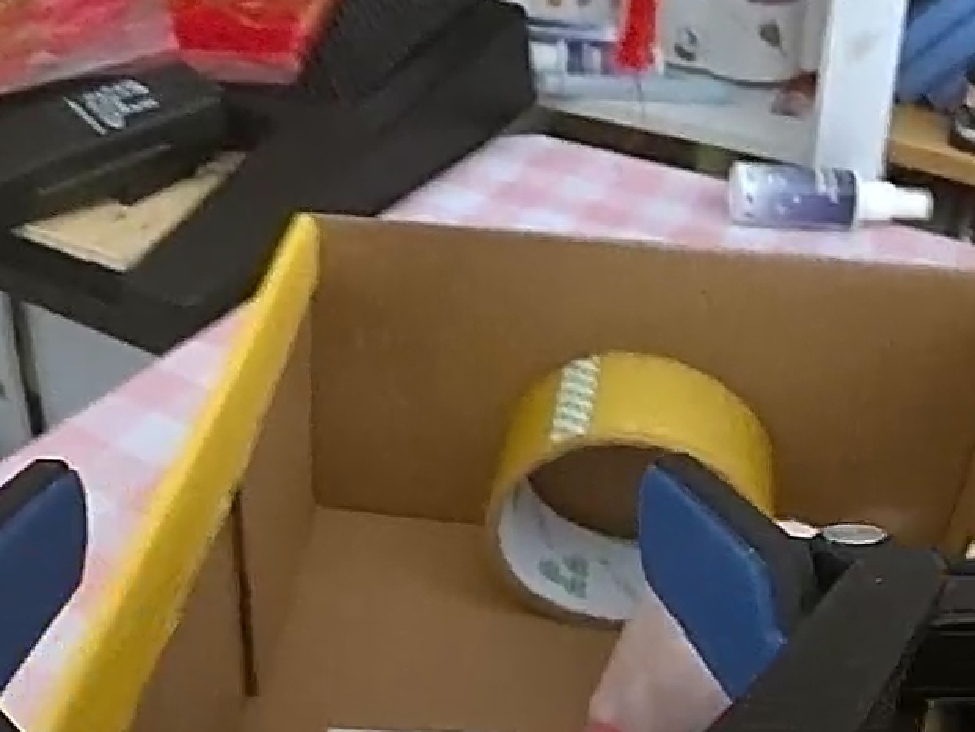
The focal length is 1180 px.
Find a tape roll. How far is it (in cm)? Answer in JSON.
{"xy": [584, 432], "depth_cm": 32.7}
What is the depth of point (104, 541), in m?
0.393
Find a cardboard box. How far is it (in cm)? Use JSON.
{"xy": [314, 575], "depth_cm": 37.7}
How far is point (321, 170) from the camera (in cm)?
61.4
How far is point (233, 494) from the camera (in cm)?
27.6
